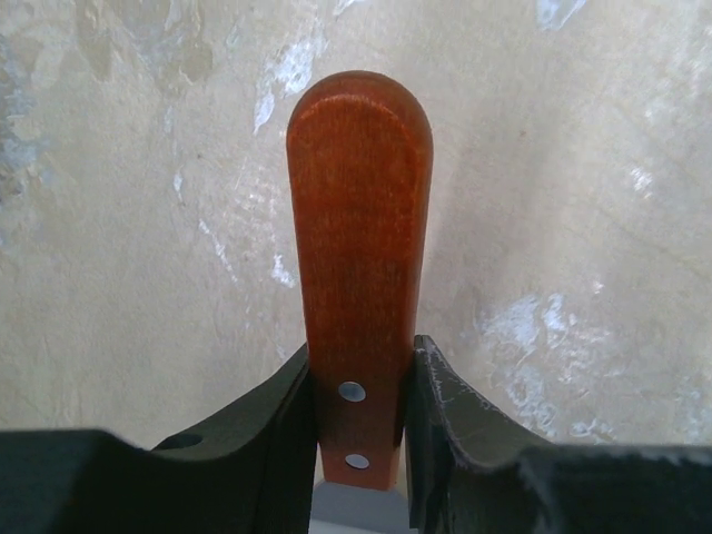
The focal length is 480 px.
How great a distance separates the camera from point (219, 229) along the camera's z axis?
0.18 meters

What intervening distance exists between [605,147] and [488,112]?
4.2cm

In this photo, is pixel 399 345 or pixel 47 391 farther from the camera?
pixel 47 391

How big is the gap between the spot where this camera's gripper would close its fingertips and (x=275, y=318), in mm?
53

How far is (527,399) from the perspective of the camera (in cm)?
17.5

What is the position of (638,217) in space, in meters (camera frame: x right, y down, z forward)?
(0.099, -0.017, 0.159)

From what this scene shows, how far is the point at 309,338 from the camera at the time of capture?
10.9 centimetres

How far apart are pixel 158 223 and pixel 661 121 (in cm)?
18.5

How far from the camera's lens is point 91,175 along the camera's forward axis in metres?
0.19

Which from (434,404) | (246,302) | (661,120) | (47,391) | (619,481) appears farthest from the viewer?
(47,391)

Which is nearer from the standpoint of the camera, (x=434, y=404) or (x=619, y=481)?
(x=619, y=481)

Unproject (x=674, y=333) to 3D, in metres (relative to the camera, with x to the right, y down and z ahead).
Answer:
(0.116, 0.024, 0.163)

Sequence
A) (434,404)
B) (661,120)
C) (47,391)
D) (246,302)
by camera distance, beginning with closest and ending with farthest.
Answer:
(434,404), (661,120), (246,302), (47,391)

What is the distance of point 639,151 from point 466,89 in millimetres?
63

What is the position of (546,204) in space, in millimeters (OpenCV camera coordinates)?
(68, -22, 164)

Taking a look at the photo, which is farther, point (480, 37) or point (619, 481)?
point (480, 37)

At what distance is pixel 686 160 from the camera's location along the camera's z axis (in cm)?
15.4

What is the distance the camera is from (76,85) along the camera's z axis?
0.610 ft

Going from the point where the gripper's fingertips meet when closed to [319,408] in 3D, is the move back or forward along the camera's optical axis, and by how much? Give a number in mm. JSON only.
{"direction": "back", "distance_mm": 27}

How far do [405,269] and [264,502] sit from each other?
0.05 m

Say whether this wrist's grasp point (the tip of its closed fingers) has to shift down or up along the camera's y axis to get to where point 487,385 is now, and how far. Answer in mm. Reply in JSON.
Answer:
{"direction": "down", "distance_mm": 19}

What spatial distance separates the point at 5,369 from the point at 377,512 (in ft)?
0.54

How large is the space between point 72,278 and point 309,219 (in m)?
0.15

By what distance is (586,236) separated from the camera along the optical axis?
163 millimetres

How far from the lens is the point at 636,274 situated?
0.532ft

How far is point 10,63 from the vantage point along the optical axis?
0.619 ft

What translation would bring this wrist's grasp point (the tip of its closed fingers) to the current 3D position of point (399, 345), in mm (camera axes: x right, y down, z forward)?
(4, -9, -45)
